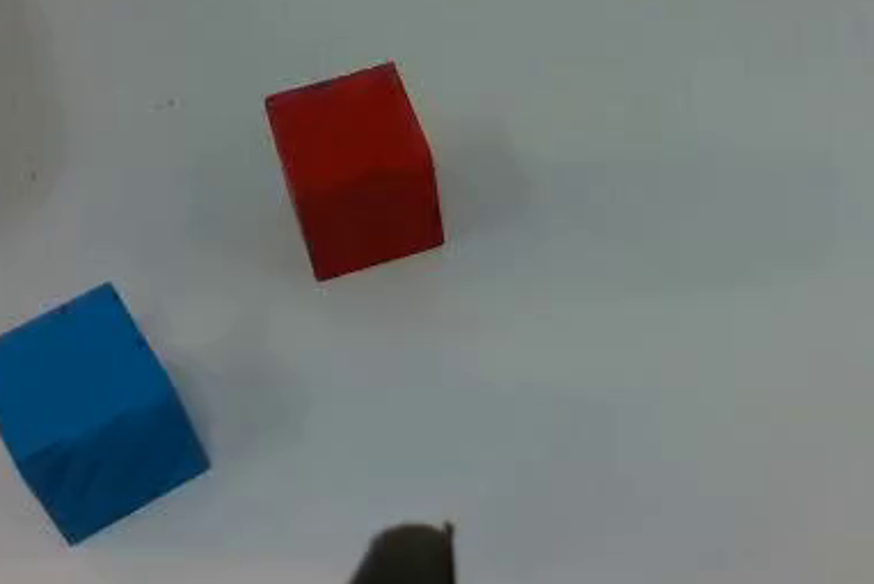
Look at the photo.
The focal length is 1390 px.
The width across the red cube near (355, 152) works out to 5 cm.
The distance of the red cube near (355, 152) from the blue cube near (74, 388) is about 12 cm.
